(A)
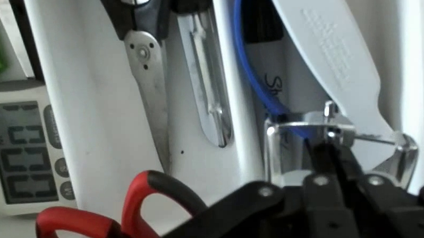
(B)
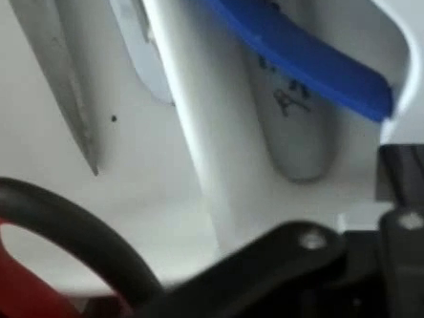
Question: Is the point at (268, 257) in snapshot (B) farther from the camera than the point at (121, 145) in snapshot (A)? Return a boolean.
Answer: false

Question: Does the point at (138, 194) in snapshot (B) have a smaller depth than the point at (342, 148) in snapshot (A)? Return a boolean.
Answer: false

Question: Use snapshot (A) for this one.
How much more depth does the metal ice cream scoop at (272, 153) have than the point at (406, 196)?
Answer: 4.9 cm

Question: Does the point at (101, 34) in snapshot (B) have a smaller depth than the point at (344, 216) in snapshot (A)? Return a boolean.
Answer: false

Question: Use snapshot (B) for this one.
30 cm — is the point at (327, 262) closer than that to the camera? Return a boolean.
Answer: true

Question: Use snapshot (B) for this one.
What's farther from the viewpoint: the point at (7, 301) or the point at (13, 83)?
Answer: the point at (13, 83)

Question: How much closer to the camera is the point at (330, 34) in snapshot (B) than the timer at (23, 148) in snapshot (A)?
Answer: 5.6 cm

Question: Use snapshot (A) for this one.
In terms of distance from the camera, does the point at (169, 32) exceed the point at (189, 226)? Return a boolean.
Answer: true

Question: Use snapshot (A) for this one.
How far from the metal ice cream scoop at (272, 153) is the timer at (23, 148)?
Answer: 16.2 cm

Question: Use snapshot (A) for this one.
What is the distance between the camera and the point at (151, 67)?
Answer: 22.7 cm

